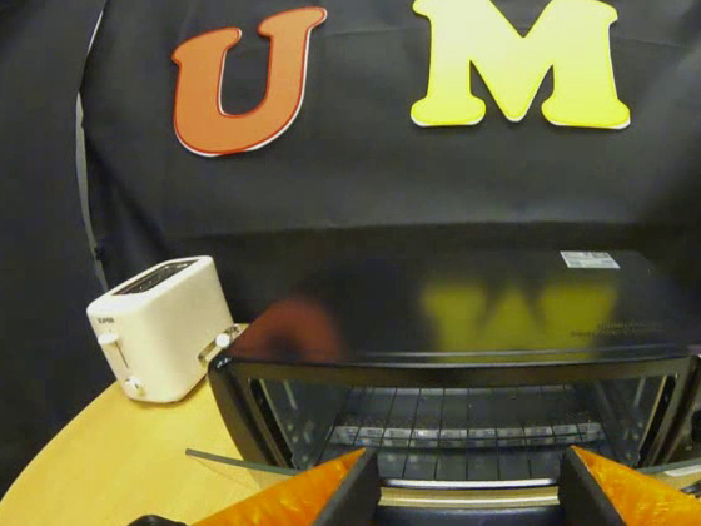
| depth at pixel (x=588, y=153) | 49 centimetres |
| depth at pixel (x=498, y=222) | 55 centimetres |
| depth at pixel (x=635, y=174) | 47 centimetres |
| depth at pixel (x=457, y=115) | 54 centimetres |
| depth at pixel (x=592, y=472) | 10 centimetres |
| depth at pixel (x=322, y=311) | 26 centimetres |
